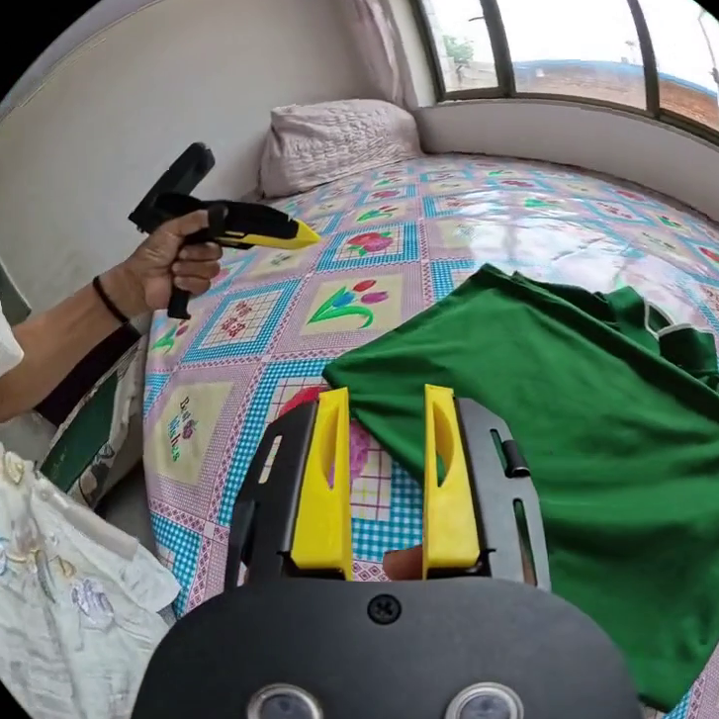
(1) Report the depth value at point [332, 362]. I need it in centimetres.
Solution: 34.9
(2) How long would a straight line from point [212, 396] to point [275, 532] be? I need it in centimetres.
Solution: 38.1
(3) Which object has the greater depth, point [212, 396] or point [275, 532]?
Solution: point [212, 396]
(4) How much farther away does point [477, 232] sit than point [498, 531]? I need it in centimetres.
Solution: 48.9
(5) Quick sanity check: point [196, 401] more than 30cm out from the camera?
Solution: yes
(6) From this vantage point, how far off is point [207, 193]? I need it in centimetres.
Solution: 160.8
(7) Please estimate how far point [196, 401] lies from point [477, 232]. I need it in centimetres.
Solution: 62.4
